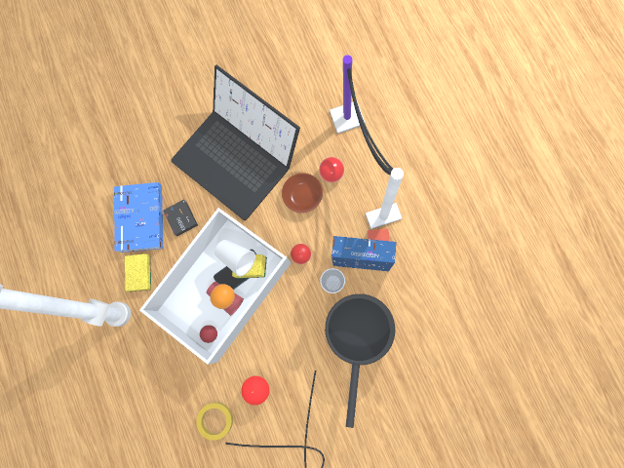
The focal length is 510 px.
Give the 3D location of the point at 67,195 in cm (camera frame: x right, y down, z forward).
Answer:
(-81.7, -12.9, 171.8)

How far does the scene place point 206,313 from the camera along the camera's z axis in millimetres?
1610

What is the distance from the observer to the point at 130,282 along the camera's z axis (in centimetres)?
161.4

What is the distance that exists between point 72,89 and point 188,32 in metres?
0.450

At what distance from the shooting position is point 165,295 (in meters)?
1.596

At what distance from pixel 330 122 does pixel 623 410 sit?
1.238 m

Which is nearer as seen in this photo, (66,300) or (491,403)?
(66,300)

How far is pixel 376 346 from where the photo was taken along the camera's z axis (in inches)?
61.27

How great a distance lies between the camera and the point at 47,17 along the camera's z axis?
185.2 centimetres

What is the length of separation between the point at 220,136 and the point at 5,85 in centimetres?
81.0

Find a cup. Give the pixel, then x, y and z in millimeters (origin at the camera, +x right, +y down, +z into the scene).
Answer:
(233,256), at (-229, 67, 1497)

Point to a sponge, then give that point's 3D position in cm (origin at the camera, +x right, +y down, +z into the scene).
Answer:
(137, 273), at (-54.9, 12.4, 161.8)

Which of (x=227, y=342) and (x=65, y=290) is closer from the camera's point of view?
(x=227, y=342)

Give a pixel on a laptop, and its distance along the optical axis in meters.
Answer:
(239, 147), 1.696 meters

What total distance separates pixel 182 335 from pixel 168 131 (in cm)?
69.0

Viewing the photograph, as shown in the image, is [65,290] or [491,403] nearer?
[491,403]

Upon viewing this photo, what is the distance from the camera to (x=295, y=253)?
5.156 feet

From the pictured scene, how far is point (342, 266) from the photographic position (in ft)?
5.264

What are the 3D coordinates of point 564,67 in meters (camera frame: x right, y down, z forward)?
(0.829, -0.547, 1.688)

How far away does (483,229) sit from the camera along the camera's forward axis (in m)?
1.606
